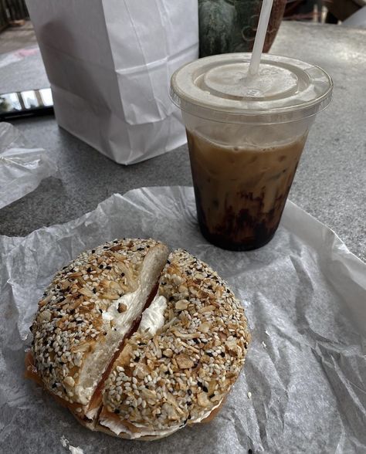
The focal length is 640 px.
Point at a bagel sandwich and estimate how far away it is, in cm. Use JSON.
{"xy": [138, 339], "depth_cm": 33.6}
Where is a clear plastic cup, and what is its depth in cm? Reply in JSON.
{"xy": [246, 140], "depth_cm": 37.1}
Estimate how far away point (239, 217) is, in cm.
41.5
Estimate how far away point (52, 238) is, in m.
0.427
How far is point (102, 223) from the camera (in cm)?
44.0
